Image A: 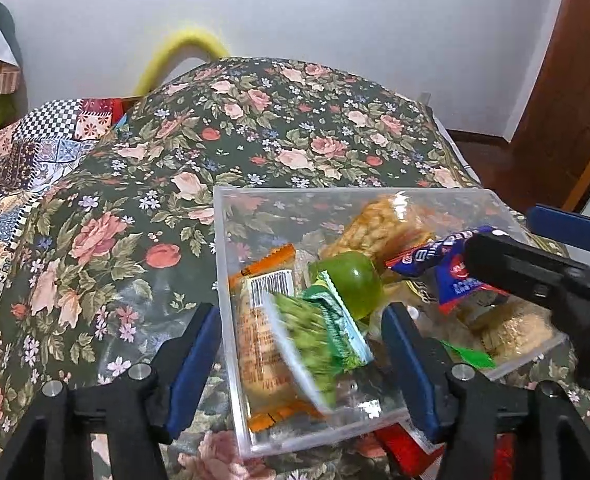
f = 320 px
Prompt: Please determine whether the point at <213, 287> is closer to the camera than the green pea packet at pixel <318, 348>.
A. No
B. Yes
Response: A.

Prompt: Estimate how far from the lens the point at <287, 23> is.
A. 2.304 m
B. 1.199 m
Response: B.

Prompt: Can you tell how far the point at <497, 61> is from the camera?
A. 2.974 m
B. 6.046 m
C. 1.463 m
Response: C.

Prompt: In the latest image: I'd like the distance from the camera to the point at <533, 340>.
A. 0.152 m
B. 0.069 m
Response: A.

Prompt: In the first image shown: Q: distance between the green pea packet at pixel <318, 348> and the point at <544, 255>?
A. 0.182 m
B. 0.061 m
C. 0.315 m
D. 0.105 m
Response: D.

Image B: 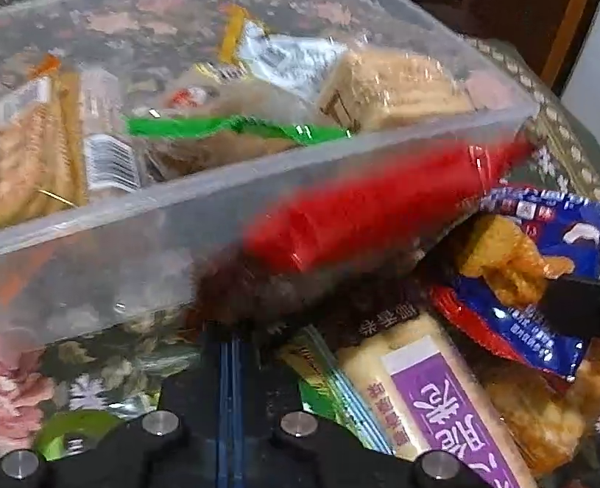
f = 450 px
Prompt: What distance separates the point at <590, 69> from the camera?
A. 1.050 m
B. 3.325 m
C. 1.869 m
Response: A.

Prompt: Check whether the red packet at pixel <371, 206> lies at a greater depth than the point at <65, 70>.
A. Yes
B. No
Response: B.

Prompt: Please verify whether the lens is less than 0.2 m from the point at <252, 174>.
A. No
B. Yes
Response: B.

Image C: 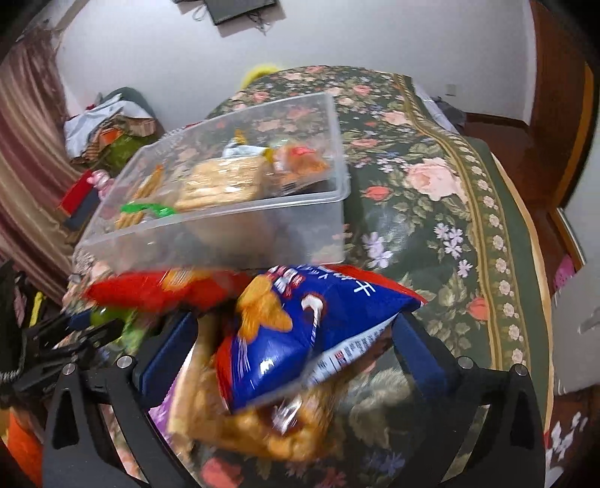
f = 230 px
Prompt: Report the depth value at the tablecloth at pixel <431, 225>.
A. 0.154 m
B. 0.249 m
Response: A.

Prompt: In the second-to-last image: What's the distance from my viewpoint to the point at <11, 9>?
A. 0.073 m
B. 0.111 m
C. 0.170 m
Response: C.

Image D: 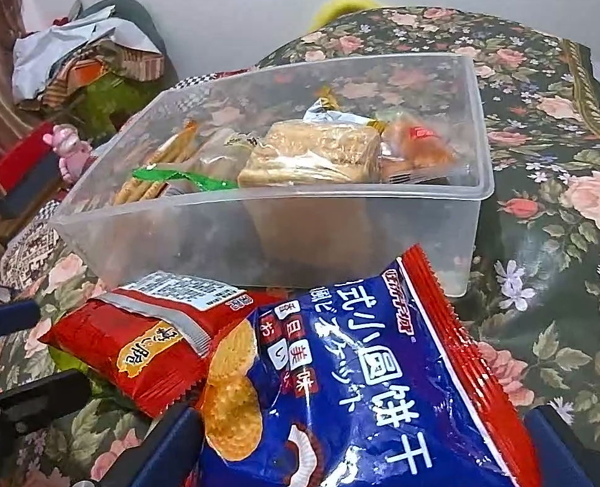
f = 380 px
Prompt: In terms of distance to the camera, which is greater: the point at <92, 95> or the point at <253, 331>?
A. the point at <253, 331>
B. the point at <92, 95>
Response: B.

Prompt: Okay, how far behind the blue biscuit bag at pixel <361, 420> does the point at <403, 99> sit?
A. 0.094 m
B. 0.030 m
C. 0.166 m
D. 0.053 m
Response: C.

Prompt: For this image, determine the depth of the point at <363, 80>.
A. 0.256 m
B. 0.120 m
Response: A.

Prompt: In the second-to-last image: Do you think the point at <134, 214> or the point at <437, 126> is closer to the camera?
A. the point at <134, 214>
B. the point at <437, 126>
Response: A.

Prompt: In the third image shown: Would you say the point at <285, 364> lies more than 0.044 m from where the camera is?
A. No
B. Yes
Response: B.

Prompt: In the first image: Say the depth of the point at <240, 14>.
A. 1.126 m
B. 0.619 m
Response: A.

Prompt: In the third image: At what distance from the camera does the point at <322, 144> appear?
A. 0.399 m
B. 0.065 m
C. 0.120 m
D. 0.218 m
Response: D.

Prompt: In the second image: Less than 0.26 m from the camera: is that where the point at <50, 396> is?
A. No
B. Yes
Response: B.

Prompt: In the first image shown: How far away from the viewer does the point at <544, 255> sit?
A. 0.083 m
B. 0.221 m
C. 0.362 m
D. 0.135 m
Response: A.

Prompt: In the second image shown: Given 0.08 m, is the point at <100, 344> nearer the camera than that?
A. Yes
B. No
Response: B.

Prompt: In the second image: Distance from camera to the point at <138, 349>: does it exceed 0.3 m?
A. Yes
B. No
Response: B.

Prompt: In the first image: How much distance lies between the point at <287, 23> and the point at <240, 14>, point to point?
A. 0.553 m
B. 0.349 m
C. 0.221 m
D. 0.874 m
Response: C.

